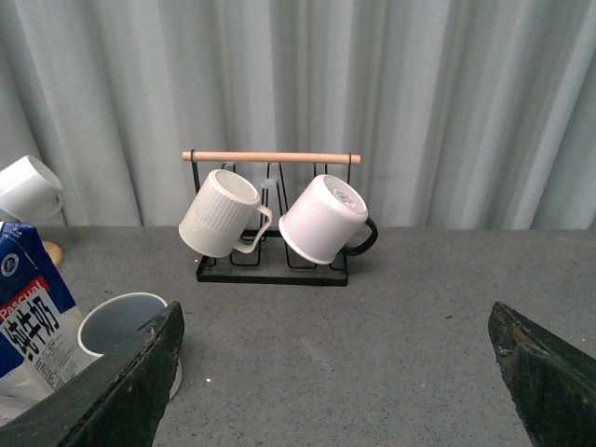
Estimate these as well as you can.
- Locate any cup with one point. Answer 'skip' if you can't see it.
- (126,326)
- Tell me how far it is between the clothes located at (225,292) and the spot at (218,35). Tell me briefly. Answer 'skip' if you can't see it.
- skip
